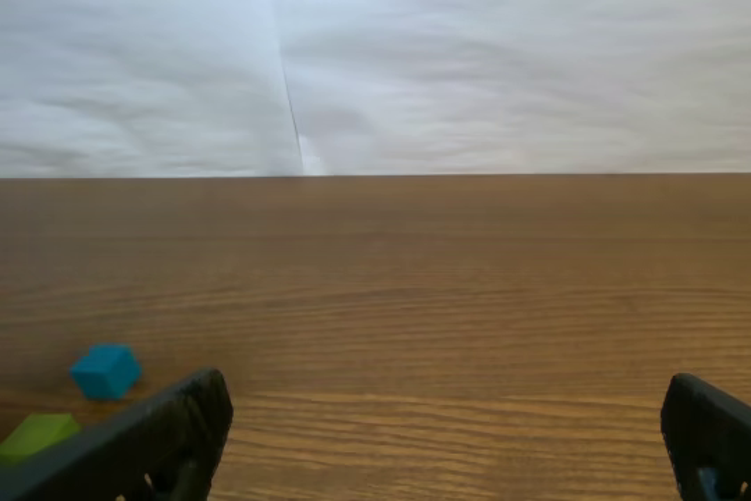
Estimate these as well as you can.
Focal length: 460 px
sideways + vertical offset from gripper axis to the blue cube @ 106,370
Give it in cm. The in-plane displacement from the gripper axis to the blue cube @ 106,370 amounts to 23.4 centimetres left and 14.3 centimetres down.
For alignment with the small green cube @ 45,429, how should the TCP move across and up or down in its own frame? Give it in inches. Aligning the claw with the small green cube @ 45,429 in the end effector's frame takes 9.3 inches left and 5.6 inches down.
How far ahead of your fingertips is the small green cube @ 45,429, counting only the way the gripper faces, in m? The remaining forward travel before the fingers are even with the small green cube @ 45,429 is 0.108 metres.
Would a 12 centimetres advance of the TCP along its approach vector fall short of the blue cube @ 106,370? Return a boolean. true
